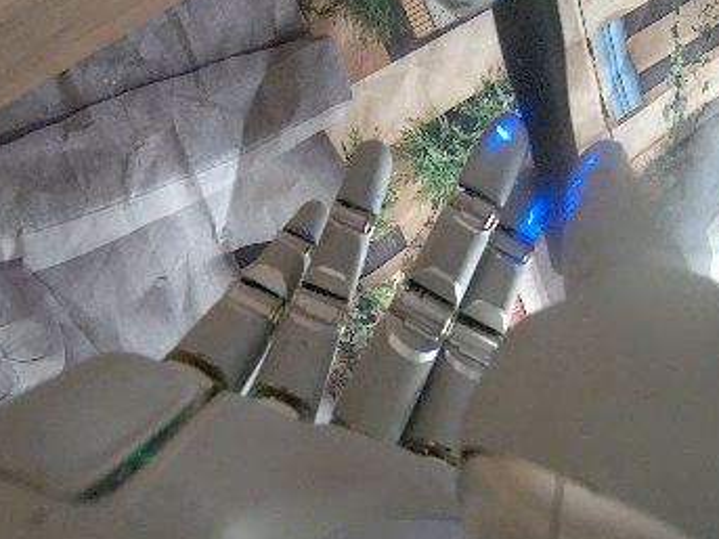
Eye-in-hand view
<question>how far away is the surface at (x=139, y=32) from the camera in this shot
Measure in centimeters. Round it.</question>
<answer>about 50 cm</answer>
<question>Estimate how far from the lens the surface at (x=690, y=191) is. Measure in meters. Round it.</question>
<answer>about 0.75 m</answer>
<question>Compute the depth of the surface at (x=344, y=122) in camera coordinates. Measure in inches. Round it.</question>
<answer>about 22 in</answer>
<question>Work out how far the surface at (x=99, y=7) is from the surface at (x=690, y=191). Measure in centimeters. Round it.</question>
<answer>about 83 cm</answer>
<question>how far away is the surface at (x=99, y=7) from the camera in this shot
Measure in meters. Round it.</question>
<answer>about 0.41 m</answer>
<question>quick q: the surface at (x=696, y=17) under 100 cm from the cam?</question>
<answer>yes</answer>
